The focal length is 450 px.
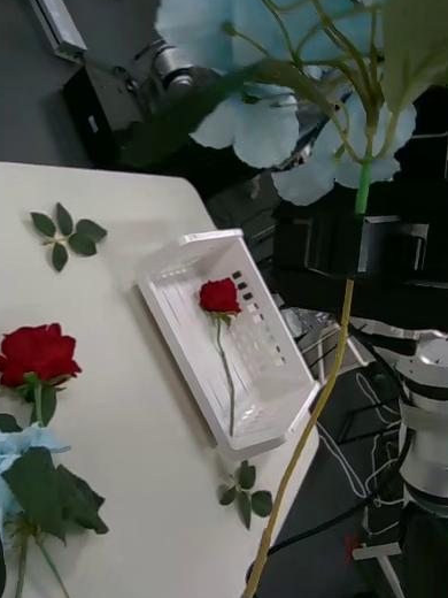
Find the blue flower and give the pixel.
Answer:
(276,77)

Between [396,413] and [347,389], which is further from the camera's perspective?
[396,413]

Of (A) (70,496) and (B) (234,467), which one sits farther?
(B) (234,467)

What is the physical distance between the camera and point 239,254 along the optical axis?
929mm

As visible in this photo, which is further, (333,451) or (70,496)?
(333,451)

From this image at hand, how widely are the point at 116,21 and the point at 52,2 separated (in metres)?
0.874

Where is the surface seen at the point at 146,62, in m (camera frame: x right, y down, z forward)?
(-0.551, -1.678, 3.187)

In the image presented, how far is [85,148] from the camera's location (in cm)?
216.3

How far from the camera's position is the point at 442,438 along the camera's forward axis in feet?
1.293

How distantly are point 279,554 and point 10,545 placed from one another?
191.5 cm

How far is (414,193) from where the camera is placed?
20.1 centimetres

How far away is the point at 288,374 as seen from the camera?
36.55 inches

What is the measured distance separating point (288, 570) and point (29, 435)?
2.013m

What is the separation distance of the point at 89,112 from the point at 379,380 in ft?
11.652

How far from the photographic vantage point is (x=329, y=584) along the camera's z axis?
2240mm

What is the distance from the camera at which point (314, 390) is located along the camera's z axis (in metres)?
0.885

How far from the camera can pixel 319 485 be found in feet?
8.593

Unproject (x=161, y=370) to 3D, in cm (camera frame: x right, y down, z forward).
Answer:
(-10.1, 11.5, 71.8)
